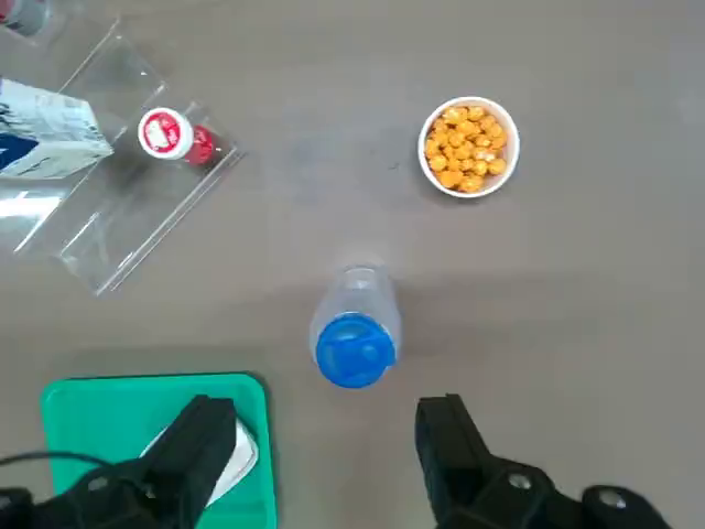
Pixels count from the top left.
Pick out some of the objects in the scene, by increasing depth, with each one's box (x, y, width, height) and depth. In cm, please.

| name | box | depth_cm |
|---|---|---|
| clear bottle with blue lid | [310, 266, 92, 123] | 35.2 |
| white and blue carton | [0, 78, 113, 102] | 40.9 |
| red bottle with white cap | [138, 107, 78, 58] | 47.0 |
| orange snack piece | [443, 107, 24, 18] | 50.2 |
| orange snack piece | [468, 106, 17, 15] | 50.4 |
| orange snack piece | [479, 115, 17, 16] | 50.6 |
| orange snack piece | [448, 131, 17, 17] | 50.7 |
| orange snack piece | [429, 154, 18, 18] | 50.7 |
| orange snack piece | [456, 120, 25, 18] | 50.8 |
| orange snack piece | [455, 142, 19, 18] | 50.8 |
| orange snack piece | [474, 134, 17, 14] | 51.0 |
| orange snack piece | [437, 171, 27, 17] | 51.2 |
| orange snack piece | [488, 159, 19, 16] | 51.2 |
| orange snack piece | [473, 160, 15, 16] | 51.3 |
| orange snack piece | [458, 174, 26, 19] | 51.6 |
| clear acrylic display stand | [0, 8, 241, 286] | 60.4 |
| green tray | [42, 374, 234, 155] | 63.9 |

